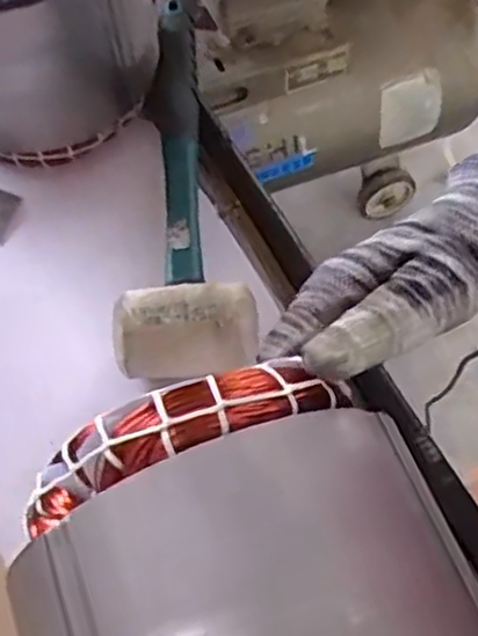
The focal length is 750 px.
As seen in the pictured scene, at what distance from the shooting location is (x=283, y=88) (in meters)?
1.096

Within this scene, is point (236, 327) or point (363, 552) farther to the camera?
point (236, 327)

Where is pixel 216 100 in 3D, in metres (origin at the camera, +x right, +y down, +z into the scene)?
(-0.030, -0.308, 1.061)

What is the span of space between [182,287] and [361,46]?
2.949 ft

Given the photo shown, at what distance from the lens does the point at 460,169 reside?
1.049ft

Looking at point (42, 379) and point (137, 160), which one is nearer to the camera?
point (42, 379)

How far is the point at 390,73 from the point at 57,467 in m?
1.108

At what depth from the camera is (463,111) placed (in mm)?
1276

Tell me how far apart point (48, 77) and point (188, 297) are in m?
0.151

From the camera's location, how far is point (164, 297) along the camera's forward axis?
388 millimetres

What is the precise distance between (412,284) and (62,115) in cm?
26.5

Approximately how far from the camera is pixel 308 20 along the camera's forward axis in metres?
1.054

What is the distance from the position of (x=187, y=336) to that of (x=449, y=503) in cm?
15.4

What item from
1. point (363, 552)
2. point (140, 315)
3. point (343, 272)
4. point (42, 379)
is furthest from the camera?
point (42, 379)

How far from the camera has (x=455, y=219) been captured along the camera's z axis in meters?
0.296

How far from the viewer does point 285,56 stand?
42.24 inches

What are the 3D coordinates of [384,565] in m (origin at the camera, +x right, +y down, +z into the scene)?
(0.044, 0.074, 0.223)

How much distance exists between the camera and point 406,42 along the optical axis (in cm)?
123.2

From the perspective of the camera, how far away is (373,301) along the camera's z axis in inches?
11.02

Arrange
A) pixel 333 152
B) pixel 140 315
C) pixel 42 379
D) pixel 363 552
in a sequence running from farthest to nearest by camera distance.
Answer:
pixel 333 152 > pixel 42 379 > pixel 140 315 > pixel 363 552

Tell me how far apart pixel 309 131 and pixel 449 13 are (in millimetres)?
351

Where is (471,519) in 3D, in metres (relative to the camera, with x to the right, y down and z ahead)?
(0.114, 0.098, 0.362)

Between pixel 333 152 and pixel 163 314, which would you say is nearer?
pixel 163 314
